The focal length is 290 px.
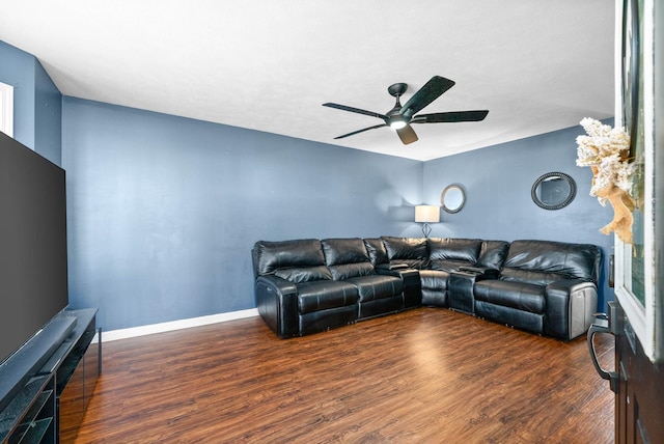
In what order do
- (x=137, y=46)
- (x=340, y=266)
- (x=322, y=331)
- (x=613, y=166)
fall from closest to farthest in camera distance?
1. (x=613, y=166)
2. (x=137, y=46)
3. (x=322, y=331)
4. (x=340, y=266)

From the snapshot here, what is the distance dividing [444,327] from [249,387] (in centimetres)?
230

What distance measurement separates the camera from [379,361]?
2604mm

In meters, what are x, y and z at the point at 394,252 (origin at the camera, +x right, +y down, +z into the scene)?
(1.03, 0.50, 4.86)

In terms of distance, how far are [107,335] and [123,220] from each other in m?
1.23

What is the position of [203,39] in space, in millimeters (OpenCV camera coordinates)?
(-902, -1282, 2074)

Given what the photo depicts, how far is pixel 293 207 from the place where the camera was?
439 cm

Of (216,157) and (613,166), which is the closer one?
(613,166)

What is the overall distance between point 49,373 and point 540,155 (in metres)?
5.39

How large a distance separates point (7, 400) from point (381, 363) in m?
2.27

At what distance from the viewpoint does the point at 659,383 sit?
54 cm

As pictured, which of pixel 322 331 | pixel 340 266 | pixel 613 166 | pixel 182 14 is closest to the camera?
pixel 613 166

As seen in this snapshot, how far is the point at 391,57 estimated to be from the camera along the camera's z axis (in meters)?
2.28

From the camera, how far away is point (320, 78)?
2.61 m

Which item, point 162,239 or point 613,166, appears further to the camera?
point 162,239

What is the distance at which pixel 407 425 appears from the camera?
5.84ft

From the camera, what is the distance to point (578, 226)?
3861 millimetres

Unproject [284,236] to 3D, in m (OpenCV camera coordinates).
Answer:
(-0.69, 0.20, 4.30)

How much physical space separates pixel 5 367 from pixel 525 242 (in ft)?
16.5

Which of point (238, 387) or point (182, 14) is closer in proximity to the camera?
point (182, 14)

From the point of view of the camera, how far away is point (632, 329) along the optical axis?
762 mm

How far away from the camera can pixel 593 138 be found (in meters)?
0.76

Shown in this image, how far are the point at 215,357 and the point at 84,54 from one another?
2.70 metres
